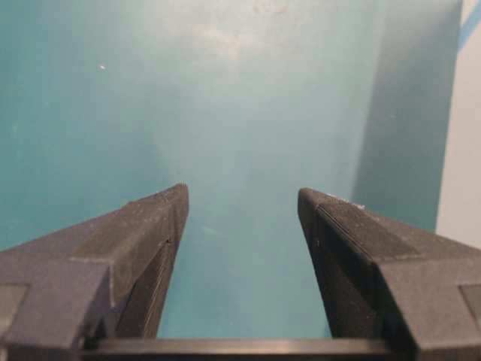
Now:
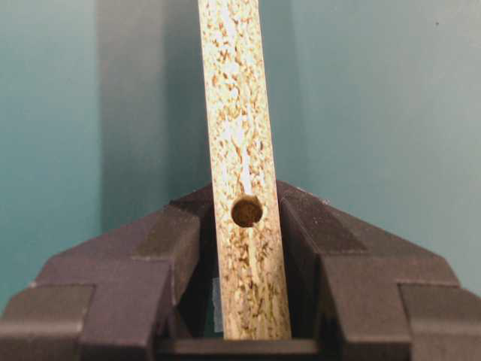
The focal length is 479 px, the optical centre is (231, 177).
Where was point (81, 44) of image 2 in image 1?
[349, 134]
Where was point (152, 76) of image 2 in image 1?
[395, 173]
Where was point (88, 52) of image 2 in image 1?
[353, 140]
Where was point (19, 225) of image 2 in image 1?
[273, 243]
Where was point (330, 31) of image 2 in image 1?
out of view
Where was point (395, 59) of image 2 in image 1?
out of view
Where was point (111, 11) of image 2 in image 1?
[376, 119]
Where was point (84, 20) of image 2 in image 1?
[355, 118]
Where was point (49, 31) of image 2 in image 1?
[328, 117]
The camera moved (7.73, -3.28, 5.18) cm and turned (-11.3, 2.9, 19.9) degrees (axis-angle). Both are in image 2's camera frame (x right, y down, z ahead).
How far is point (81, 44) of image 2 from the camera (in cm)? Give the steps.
In image 1: (349, 134)
Lens distortion: small
Corrected for the turn = (349, 134) rotated by (11.3, -2.9, -19.9) degrees = (290, 3)
Parallax in x = 290 - 81 = 209 px
Pixels from centre = 290 - 231 = 59 px
Depth = (focal length * move right - pixels from centre * move ahead) / parallax = (479 * 7.73 - 59 * 5.18) / 209 = (3702.67 - 305.62) / 209 = 3397.05 / 209 = 16.3 cm
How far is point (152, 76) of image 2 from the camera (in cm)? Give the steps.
In image 1: (395, 173)
Lens distortion: small
Corrected for the turn = (395, 173) rotated by (11.3, -2.9, -19.9) degrees = (346, 27)
Parallax in x = 346 - 152 = 194 px
Pixels from centre = 346 - 231 = 115 px
Depth = (focal length * move right - pixels from centre * move ahead) / parallax = (479 * 7.73 - 115 * 5.18) / 194 = (3702.67 - 595.7) / 194 = 3106.97 / 194 = 16.0 cm
